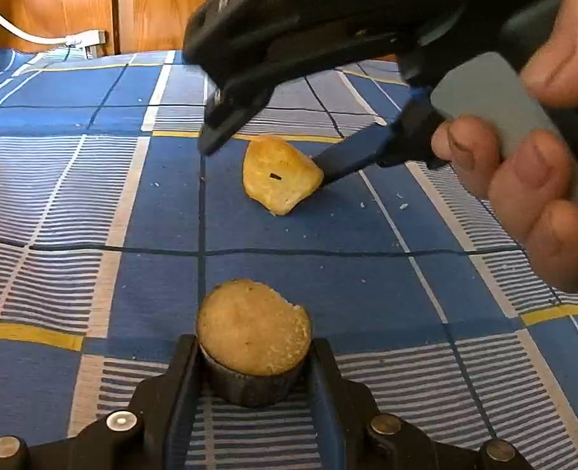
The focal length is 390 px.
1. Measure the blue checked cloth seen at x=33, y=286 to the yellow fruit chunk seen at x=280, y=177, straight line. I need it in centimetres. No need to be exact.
12
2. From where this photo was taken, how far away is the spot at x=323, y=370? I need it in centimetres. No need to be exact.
10
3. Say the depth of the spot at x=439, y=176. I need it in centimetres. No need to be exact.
24
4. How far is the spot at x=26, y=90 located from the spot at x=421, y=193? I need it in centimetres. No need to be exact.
33
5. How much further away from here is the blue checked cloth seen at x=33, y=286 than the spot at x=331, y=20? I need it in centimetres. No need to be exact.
3
